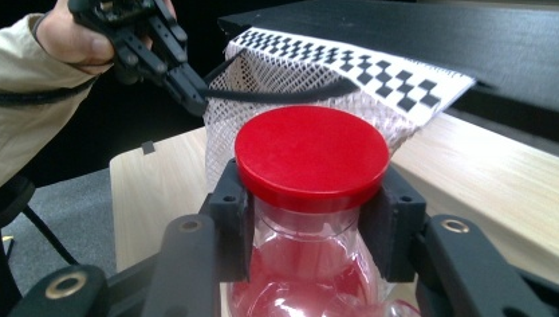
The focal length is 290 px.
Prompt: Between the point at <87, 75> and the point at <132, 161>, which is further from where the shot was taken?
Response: It would be the point at <132, 161>.

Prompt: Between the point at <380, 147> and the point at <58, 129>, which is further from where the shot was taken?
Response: It would be the point at <58, 129>.

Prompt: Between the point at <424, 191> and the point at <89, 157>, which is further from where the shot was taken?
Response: It would be the point at <89, 157>.

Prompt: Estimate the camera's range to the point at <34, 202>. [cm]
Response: Depth: 150.5 cm.

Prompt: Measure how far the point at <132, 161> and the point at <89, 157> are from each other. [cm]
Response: Straight line: 99.4 cm.

